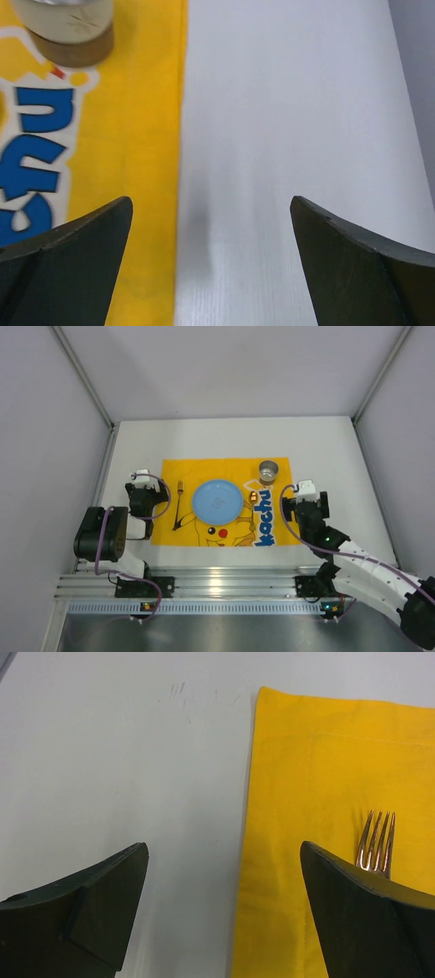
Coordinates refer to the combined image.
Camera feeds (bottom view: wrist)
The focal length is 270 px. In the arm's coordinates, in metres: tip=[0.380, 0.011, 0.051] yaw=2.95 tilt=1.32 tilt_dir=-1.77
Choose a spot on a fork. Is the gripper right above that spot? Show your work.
Fork: at (374, 862)
Where the gripper would land: (221, 865)
Offset right in the picture ~ 0.104 m
Offset up in the picture ~ 0.002 m
Picture right, in the arm's axes = (cos(yaw), sin(yaw)) = (cos(2.95), sin(2.95)) = (-0.982, 0.190)
Picture up, in the arm's axes = (-sin(yaw), cos(yaw)) = (-0.190, -0.982)
Move = offset right * picture right + offset up * picture up = 0.104 * (-0.982, 0.190) + 0.002 * (-0.190, -0.982) = (-0.103, 0.018) m
New position = tip + move = (0.380, 0.011) + (-0.103, 0.018) = (0.277, 0.029) m
Distance to move = sqrt((-0.103)**2 + 0.018**2) = 0.105 m
Lined up (within 0.02 m)? 0.105 >= 0.02, so no
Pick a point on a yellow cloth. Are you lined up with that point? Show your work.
Yellow cloth: at (326, 768)
Where the gripper would land: (221, 865)
Offset right in the picture ~ 0.083 m
Offset up in the picture ~ 0.078 m
Picture right, in the arm's axes = (cos(yaw), sin(yaw)) = (cos(2.95), sin(2.95)) = (-0.982, 0.190)
Picture up, in the arm's axes = (-sin(yaw), cos(yaw)) = (-0.190, -0.982)
Move = offset right * picture right + offset up * picture up = 0.083 * (-0.982, 0.190) + 0.078 * (-0.190, -0.982) = (-0.096, -0.061) m
New position = tip + move = (0.380, 0.011) + (-0.096, -0.061) = (0.284, -0.050) m
Distance to move = sqrt((-0.096)**2 + (-0.061)**2) = 0.114 m
Lined up (within 0.02 m)? 0.114 >= 0.02, so no
